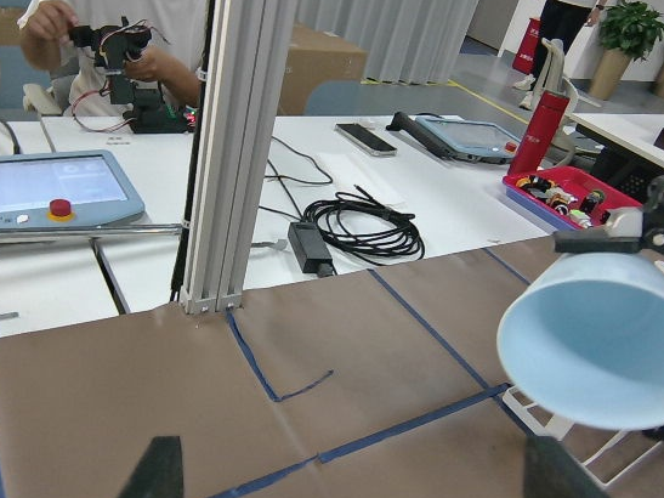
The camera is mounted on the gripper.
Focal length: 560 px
Prompt: Is the gripper going to be short of the pale blue cup near (599, 341) even after moving 3 inches in the direction it points? Format: JSON
Response: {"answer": true}

Prompt: The pale blue cup near (599, 341) sits on which side of the fingers, left or right? Format: JSON
Response: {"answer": "right"}

